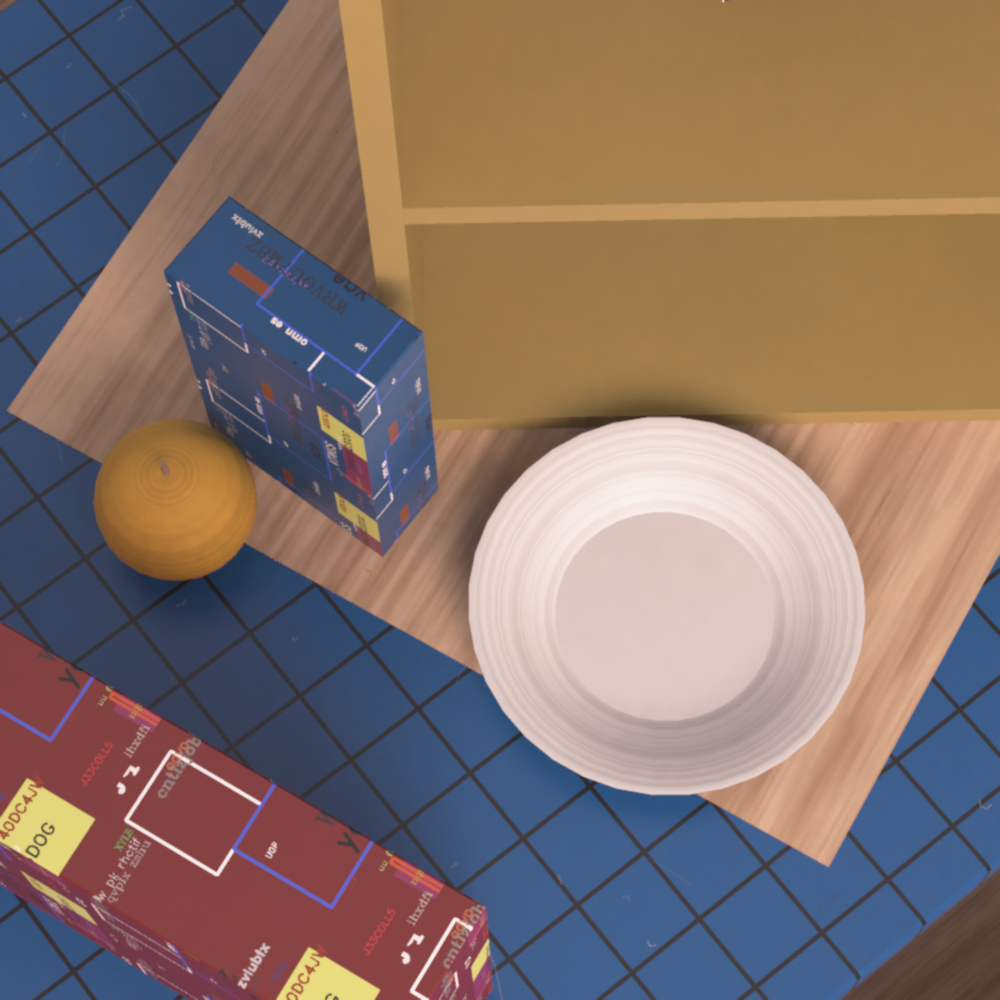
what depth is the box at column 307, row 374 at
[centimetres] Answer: 93.2 cm.
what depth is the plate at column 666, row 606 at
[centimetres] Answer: 106.3 cm.
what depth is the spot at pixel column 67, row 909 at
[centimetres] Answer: 96.5 cm.
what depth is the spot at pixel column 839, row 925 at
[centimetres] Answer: 102.4 cm.
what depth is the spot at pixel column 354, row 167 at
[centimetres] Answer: 113.5 cm.
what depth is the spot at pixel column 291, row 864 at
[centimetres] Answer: 87.6 cm.
